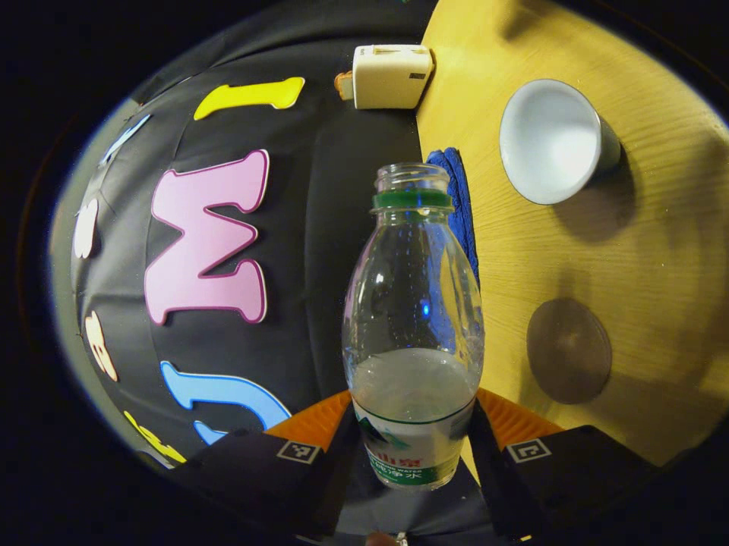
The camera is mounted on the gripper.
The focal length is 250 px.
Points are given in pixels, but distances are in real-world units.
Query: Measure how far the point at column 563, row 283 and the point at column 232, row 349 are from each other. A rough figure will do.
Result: I get 50 cm.
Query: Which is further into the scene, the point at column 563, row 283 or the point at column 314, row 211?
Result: The point at column 314, row 211 is further.
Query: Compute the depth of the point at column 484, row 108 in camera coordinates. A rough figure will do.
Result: Approximately 20 cm.
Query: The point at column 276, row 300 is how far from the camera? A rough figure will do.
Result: I'd say 42 cm.
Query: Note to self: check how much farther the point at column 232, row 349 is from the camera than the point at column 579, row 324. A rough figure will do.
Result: Something like 27 cm.
